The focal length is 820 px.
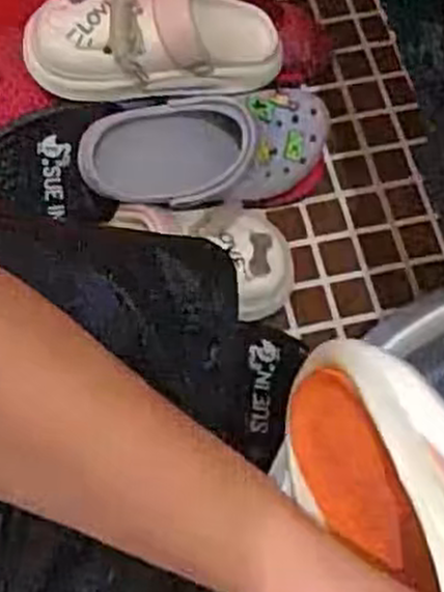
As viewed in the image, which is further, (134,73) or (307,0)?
(307,0)

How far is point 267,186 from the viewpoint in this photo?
2.538ft

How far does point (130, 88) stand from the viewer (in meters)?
0.74

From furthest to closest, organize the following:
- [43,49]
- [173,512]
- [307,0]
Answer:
[307,0] > [43,49] > [173,512]

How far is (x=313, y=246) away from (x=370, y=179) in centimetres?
10.6

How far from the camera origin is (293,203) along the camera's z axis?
2.819 feet

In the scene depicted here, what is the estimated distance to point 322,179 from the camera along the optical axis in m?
0.88

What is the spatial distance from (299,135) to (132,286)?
210 millimetres

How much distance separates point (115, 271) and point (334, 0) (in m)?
0.45

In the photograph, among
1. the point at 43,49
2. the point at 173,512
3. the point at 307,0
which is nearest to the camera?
the point at 173,512

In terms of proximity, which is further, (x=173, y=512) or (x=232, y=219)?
(x=232, y=219)

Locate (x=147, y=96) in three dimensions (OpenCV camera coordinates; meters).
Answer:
(-0.070, -0.188, 0.755)

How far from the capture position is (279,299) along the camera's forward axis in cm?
79.4

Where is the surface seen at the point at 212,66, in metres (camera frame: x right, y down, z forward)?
(-0.009, -0.217, 0.755)

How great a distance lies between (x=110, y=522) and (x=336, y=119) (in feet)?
2.07

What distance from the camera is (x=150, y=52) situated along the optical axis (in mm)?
712

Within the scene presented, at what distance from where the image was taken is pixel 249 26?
0.79m

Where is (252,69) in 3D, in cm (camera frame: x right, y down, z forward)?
(3.1, -22.3, 78.6)

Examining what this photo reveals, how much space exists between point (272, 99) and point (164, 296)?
20.9cm

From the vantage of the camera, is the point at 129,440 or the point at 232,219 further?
the point at 232,219

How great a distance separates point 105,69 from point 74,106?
0.188 ft

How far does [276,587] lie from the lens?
336 mm

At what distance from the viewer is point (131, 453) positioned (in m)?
0.35
